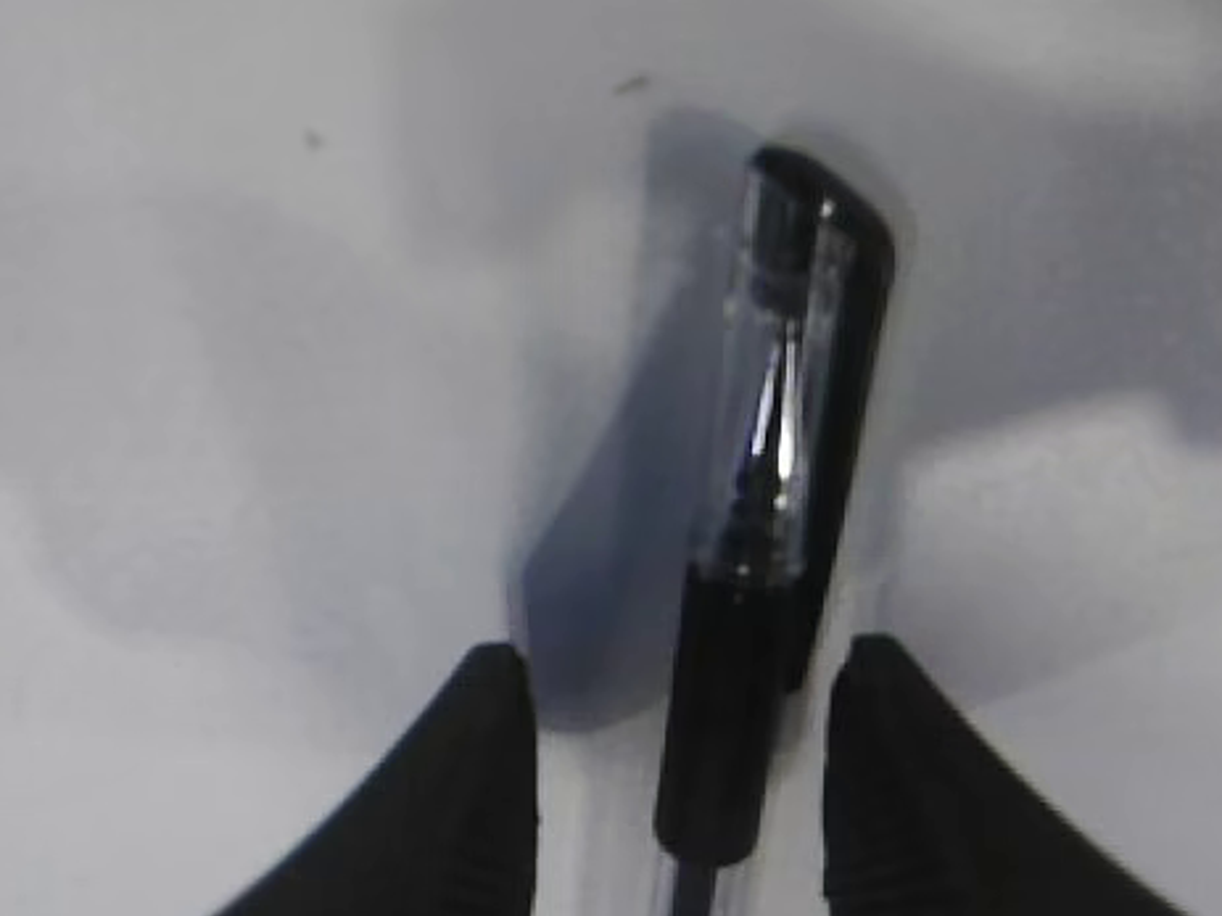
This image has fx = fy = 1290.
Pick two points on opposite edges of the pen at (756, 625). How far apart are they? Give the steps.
Real size ~ 1.2 cm
Opposite edges: (683, 613), (813, 635)
Size in pixels = sqrt((813 - 683)**2 + (635 - 613)**2) = 132 px
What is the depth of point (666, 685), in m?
0.127
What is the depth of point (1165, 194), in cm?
10.6
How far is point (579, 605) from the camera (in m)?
0.124
